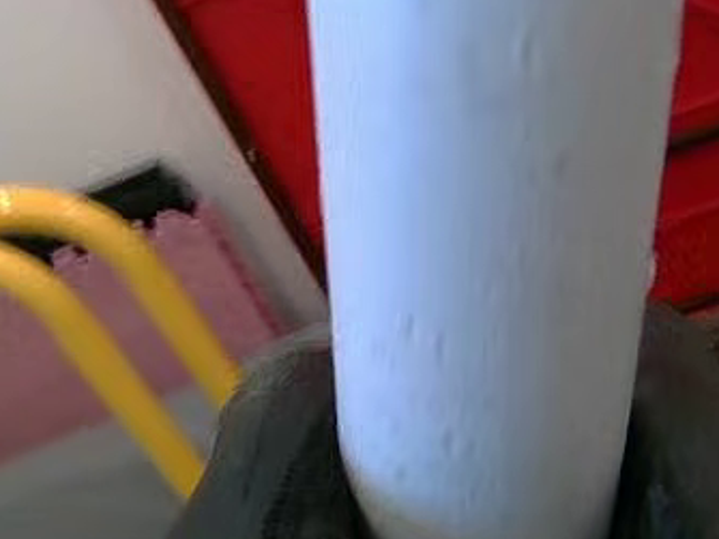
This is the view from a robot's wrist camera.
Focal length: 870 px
The camera sees the white handle at (503,166) at a depth of 55 mm.
The direct distance between point (556,314) and the white handle at (503,166) works out to 11 mm.
The photo places point (617,473) at a depth of 67 mm.
Point (247,226) has a depth from the camera of 1030 mm.
